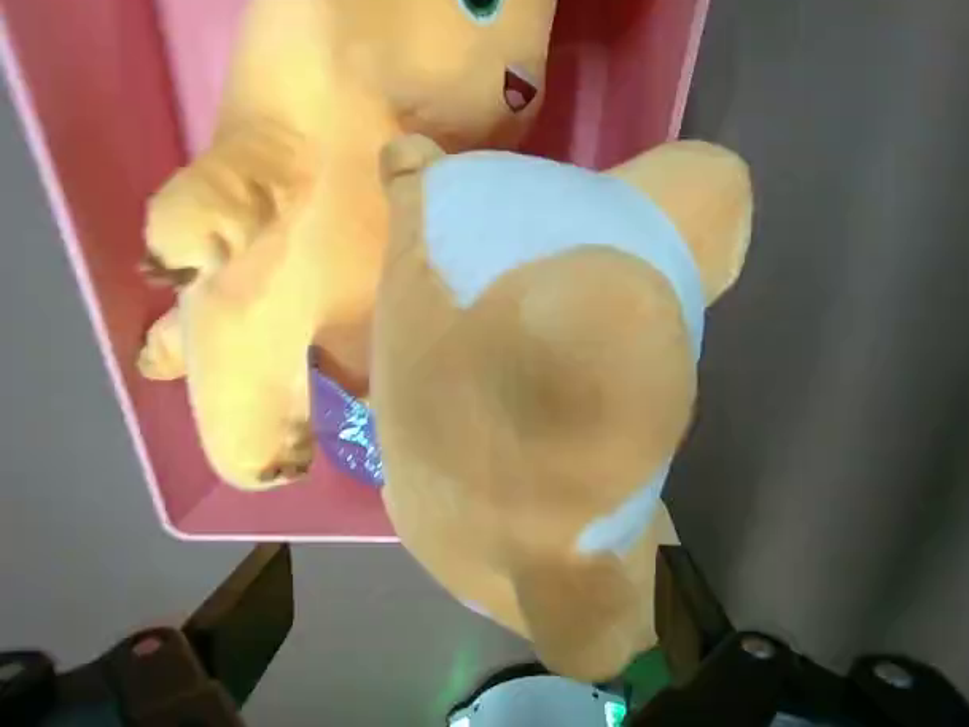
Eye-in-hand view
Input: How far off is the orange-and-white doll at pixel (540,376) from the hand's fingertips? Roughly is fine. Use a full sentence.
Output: The gap between the jaw tips and the orange-and-white doll at pixel (540,376) is about 0.05 meters.
